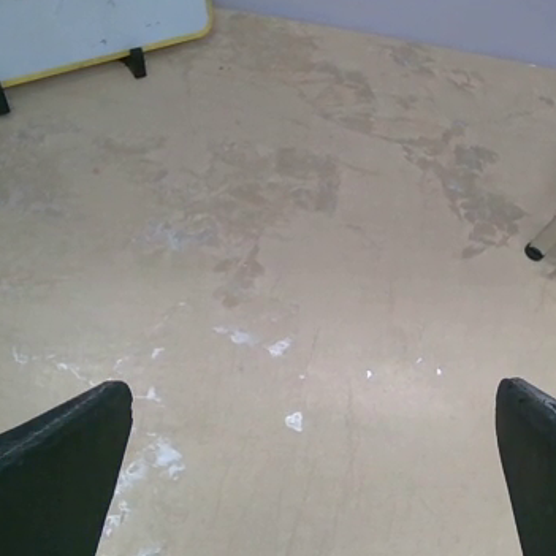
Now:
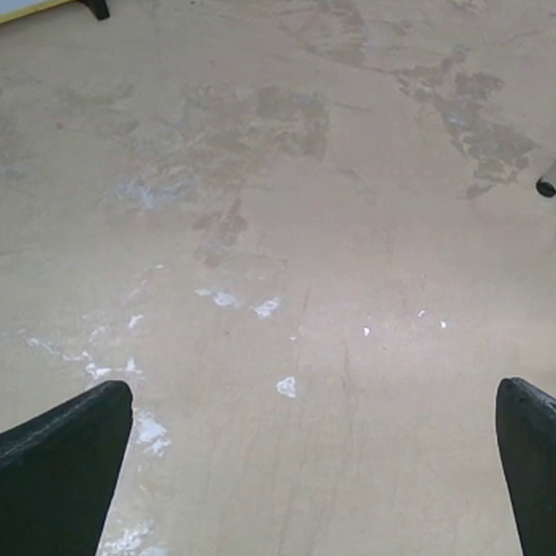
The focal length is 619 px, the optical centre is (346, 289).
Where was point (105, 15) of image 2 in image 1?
[142, 74]
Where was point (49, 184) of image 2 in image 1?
[84, 223]
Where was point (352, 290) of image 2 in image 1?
[357, 335]
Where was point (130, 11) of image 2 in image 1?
[165, 73]
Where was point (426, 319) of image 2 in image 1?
[424, 365]
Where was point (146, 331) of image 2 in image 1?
[167, 363]
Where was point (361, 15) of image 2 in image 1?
[372, 88]
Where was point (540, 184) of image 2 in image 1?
[529, 249]
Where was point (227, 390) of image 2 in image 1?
[239, 421]
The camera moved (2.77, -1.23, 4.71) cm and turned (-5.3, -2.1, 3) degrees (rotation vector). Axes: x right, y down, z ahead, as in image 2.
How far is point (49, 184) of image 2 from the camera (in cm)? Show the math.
Match in image 1: (84, 223)
Lens distortion: small
Without the rotation = (84, 223) rotated by (5.3, 2.1, -3) degrees = (103, 179)
Disparity in x = 103 - 49 = 54 px
Pixels from centre = 103 - 346 = -243 px
Depth = (focal length · move right - pixels from centre · move ahead) / disparity = (619 · 2.77 - (-243) · 4.71) / 54 = (1714.63 - (-1144.53)) / 54 = 2859.16 / 54 = 52.9 cm
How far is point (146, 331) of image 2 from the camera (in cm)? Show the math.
Match in image 1: (167, 363)
Lens distortion: small
Without the rotation = (167, 363) rotated by (5.3, 2.1, -3) degrees = (195, 313)
Disparity in x = 195 - 146 = 49 px
Pixels from centre = 195 - 346 = -151 px
Depth = (focal length · move right - pixels from centre · move ahead) / disparity = (619 · 2.77 - (-151) · 4.71) / 49 = (1714.63 - (-711.21)) / 49 = 2425.84 / 49 = 49.5 cm
